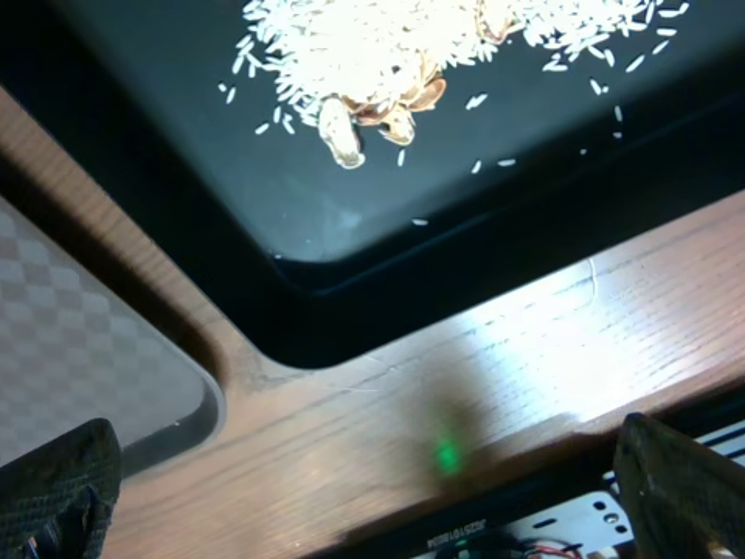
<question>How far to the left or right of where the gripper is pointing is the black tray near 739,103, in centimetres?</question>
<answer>Right by 14.0cm</answer>
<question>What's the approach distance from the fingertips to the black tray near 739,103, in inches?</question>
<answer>4.8in</answer>
